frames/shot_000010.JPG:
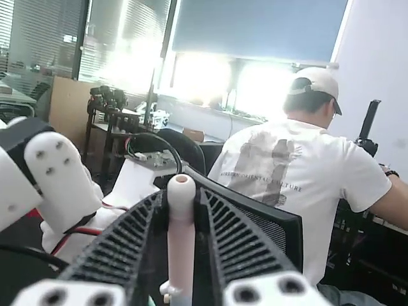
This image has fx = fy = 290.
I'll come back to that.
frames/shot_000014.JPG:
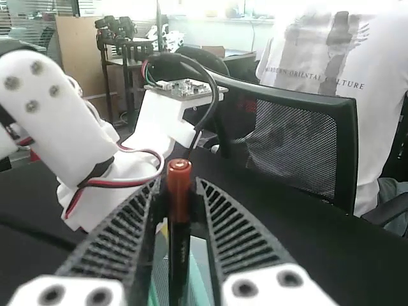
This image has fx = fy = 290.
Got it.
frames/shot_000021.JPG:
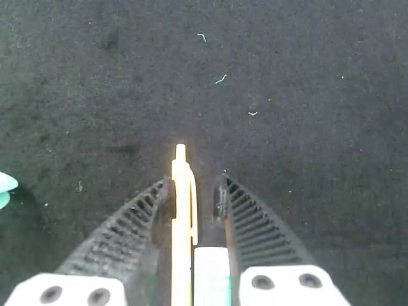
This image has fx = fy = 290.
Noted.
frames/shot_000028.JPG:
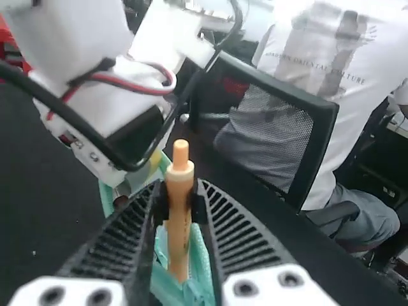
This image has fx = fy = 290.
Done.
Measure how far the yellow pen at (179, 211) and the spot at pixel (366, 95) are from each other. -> 0.57 metres
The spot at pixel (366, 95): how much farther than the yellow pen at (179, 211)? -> 0.44 metres
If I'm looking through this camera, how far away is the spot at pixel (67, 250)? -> 0.32 metres
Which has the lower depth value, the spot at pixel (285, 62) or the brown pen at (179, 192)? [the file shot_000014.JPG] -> the brown pen at (179, 192)
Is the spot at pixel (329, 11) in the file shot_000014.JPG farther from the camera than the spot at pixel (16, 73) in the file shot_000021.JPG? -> yes
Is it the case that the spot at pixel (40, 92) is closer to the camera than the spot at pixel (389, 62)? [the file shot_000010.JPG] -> no
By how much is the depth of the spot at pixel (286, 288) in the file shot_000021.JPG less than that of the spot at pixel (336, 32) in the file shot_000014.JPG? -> 0.51 metres
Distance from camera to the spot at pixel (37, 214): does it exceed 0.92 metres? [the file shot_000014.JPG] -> no
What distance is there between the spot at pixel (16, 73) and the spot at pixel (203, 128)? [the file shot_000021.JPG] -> 0.14 metres
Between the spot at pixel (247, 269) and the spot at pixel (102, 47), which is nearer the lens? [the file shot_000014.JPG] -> the spot at pixel (247, 269)
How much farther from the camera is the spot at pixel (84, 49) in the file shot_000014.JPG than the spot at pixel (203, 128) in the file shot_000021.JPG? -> 2.05 metres
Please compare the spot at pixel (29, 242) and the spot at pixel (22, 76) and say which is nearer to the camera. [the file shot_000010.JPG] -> the spot at pixel (29, 242)
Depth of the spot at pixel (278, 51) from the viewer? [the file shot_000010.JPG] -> 2.46 metres
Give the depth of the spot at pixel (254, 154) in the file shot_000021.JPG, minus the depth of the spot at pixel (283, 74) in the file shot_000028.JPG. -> -0.47 metres
